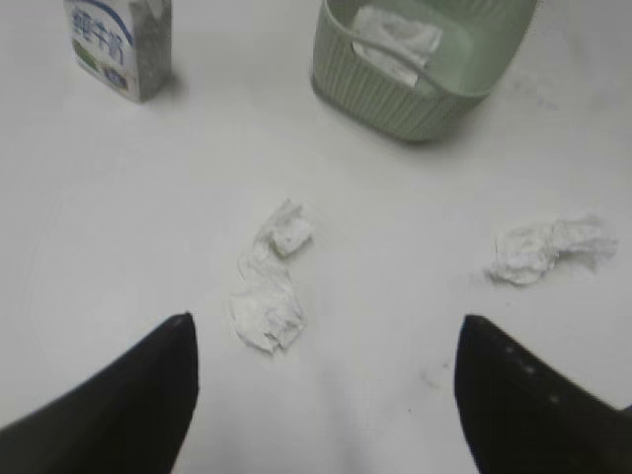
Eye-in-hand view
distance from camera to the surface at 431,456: 12.9 in
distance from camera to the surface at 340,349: 13.4 in
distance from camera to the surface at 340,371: 13.1 in
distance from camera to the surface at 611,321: 16.0 in
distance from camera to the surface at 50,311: 11.9 in
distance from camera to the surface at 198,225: 13.7 in
